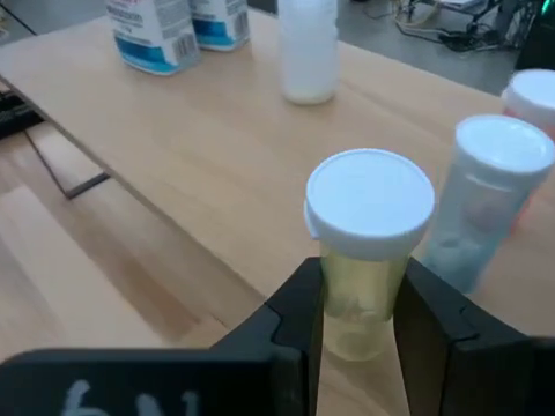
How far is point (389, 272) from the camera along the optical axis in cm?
7.9

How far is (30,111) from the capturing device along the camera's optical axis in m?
0.50

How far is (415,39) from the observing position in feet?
7.57

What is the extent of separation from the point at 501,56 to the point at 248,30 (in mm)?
2411

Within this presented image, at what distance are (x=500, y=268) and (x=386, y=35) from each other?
2.58m

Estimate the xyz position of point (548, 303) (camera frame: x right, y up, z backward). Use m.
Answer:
(0.097, -0.034, -0.126)

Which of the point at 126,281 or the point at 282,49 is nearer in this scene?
the point at 282,49

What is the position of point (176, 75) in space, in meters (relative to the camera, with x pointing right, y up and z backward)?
(-0.066, 0.087, -0.257)

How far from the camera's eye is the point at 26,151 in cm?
46.0

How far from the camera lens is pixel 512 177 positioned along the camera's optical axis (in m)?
0.10

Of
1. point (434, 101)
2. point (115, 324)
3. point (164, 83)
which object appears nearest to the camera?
point (434, 101)

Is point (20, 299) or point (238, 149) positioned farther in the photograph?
point (20, 299)

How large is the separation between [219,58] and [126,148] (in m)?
0.11

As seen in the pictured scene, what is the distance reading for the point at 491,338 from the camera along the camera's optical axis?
59 millimetres

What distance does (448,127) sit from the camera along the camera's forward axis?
0.20m

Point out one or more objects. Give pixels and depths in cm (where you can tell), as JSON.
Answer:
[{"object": "orange-topped bottle", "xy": [547, 105]}, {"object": "white cap", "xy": [368, 208], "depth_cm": 7.3}, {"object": "pale-blue bottle", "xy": [495, 197], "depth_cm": 10.2}]

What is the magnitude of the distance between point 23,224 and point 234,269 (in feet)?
1.05

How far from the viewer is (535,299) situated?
0.416 feet
